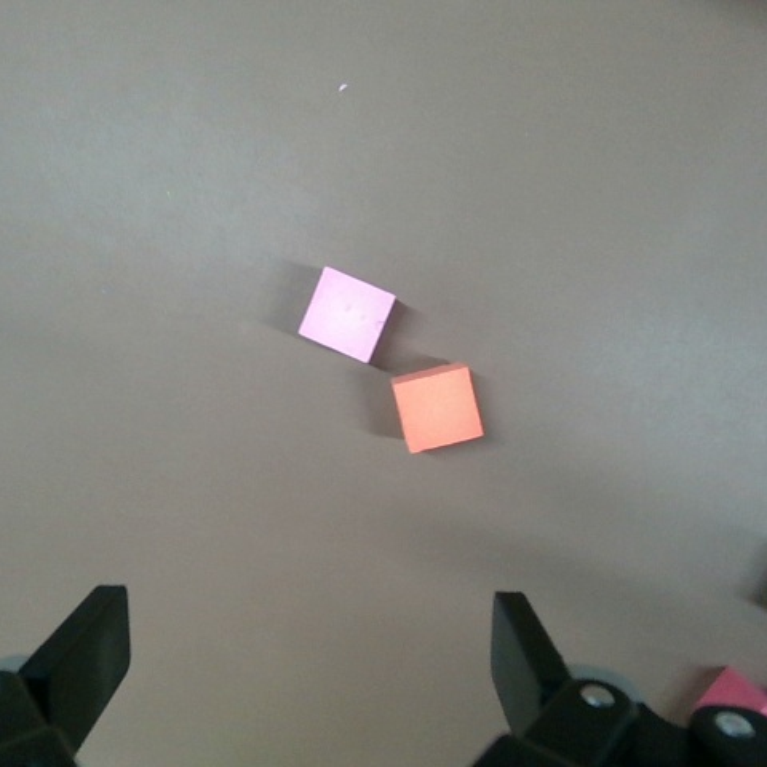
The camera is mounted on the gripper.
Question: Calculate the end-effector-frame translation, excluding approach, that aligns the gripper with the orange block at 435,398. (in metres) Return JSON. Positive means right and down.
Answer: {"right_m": 0.080, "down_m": -0.025}

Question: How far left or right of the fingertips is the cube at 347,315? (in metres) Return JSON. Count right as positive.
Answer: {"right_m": 0.008}

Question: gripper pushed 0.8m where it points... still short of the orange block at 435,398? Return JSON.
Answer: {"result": false}

